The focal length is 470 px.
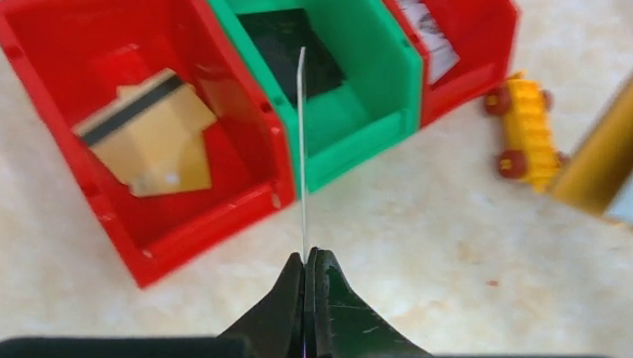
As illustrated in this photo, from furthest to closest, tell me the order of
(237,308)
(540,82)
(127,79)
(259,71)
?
(540,82)
(127,79)
(237,308)
(259,71)

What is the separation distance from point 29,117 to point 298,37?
0.216 m

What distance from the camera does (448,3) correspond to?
442 mm

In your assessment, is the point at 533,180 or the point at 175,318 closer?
the point at 175,318

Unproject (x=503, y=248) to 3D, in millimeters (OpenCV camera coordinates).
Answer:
(167, 62, 414)

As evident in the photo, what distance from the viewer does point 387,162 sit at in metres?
0.403

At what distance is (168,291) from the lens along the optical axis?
31.6 cm

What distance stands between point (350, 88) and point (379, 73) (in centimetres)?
4.2

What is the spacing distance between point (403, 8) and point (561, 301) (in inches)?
12.15

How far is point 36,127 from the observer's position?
0.323m

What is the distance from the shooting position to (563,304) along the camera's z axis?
0.416 m

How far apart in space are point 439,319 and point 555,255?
141mm

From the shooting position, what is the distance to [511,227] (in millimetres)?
424

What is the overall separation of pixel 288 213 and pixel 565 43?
38.4cm

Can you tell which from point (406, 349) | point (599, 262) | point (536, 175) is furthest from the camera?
point (599, 262)

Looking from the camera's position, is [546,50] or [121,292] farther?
[546,50]

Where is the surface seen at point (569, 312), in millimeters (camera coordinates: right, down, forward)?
(229, 120, 416)

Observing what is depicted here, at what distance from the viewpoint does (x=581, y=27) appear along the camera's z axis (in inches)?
21.38

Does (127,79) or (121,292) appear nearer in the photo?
(121,292)

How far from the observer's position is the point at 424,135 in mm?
424

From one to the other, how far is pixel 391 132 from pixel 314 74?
0.087m

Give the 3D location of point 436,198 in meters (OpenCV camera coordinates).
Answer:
(0.104, 0.017, 0.408)

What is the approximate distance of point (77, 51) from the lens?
317 mm
